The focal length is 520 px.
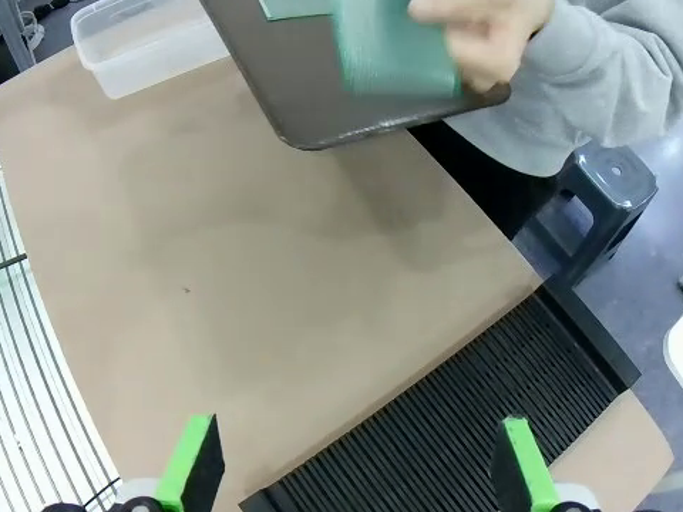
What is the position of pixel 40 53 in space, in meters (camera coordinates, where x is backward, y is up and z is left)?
(-2.052, 1.008, 1.462)

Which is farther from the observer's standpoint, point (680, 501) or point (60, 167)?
point (680, 501)

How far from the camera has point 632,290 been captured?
1.638 m

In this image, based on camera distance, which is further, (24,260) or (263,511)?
(24,260)

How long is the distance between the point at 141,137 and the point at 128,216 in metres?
0.150

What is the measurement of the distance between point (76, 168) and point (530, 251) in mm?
1420

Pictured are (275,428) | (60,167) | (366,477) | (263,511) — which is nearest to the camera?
(263,511)

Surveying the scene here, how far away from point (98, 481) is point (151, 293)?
0.964 ft

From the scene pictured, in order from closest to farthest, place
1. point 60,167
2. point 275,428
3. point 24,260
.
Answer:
point 275,428 < point 60,167 < point 24,260

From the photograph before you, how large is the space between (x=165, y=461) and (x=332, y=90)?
45.1 cm

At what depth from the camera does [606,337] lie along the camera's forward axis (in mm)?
595

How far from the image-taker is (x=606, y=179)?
1.374m

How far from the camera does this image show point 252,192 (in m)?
0.710

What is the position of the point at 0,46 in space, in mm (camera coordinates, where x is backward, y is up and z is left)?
(-1842, 991, 1565)

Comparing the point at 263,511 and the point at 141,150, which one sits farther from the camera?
the point at 141,150

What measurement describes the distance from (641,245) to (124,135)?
70.87 inches

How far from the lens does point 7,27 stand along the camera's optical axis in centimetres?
143.7

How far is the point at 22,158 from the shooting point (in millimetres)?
723

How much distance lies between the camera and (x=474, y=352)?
0.596 m

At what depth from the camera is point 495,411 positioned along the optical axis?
56.4 cm

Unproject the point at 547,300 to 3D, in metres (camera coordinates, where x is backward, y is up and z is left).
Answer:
(-0.629, -0.056, -0.269)

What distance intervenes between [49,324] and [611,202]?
1.423 m

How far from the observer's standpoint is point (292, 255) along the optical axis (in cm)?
66.6
